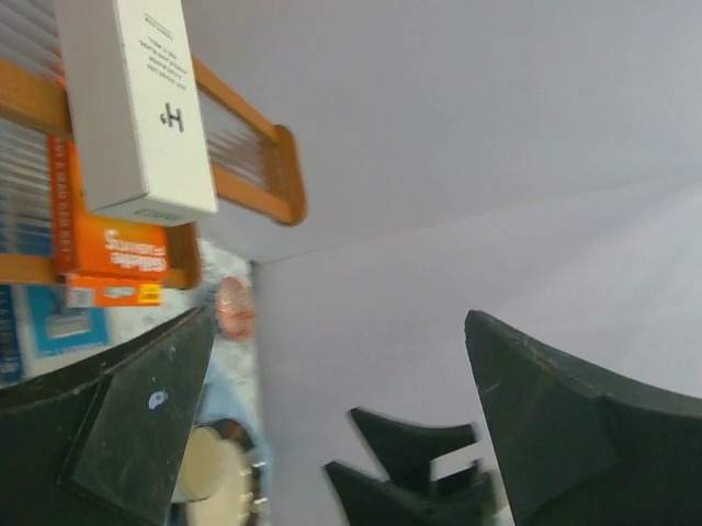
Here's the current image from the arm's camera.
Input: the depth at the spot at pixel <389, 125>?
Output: About 55.5 cm.
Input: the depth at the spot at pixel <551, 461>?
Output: About 8.9 cm.
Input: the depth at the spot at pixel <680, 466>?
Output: About 5.5 cm.
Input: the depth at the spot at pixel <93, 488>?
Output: About 8.0 cm.
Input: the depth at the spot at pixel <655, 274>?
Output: About 76.2 cm.
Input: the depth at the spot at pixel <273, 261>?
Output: About 98.9 cm.
